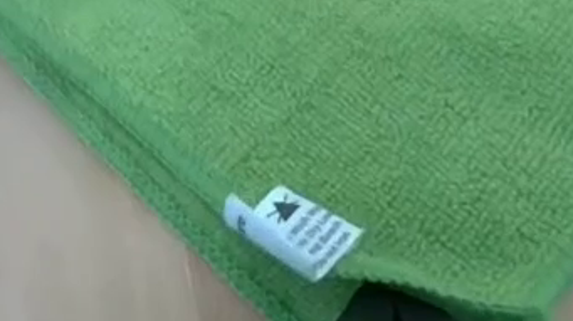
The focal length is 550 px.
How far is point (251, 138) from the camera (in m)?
0.12
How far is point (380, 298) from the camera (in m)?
0.09
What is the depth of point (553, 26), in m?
0.12
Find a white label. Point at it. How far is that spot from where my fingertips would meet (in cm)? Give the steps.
Where the fingertips would meet: pixel (404, 306), depth ≈ 10.9 cm
White label: pixel (293, 231), depth ≈ 10.5 cm
Forward = object depth - fingertip depth = 10.5 - 10.9 = -0.4 cm
Right of the fingertips ≈ -2.2 cm
Down from the fingertips ≈ -1.5 cm
Straight-line distance = √(forward² + right² + down²) = √((-0.4)² + (-2.2)² + (-1.5)²) = 2.7 cm
